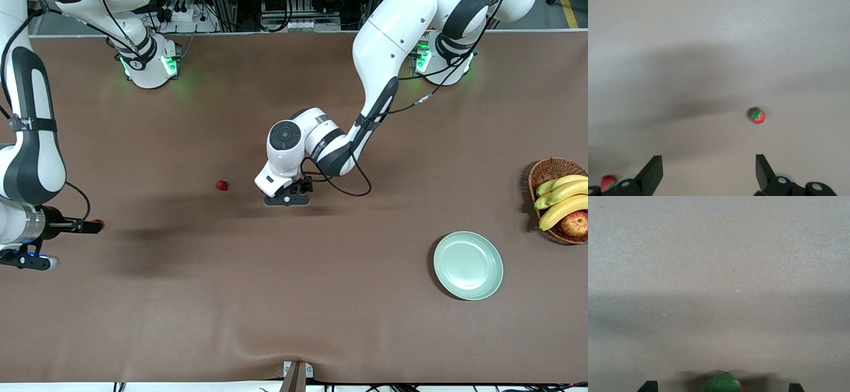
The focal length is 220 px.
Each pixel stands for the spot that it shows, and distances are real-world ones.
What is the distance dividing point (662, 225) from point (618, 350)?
95 millimetres

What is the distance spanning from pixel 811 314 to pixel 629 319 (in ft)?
0.431

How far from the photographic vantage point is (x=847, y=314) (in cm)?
15.3

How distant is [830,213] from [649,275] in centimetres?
13.3

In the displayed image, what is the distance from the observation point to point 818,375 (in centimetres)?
15.7

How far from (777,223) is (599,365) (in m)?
0.164

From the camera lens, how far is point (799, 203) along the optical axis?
152 millimetres

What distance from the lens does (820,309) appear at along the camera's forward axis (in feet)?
0.506

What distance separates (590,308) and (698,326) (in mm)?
79

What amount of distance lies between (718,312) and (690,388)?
61mm

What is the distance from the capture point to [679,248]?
0.159m

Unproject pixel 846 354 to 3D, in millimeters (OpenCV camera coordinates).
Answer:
(95, 45, 155)

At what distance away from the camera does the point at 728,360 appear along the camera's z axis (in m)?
0.161

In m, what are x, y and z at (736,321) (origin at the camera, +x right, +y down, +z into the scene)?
(0.012, 0.020, 0.159)

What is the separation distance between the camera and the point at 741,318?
15.8 centimetres

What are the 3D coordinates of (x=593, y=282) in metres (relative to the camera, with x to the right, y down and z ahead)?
(-0.088, -0.007, 0.164)

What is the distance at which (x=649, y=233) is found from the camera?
16.0cm

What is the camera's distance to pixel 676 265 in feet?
0.524
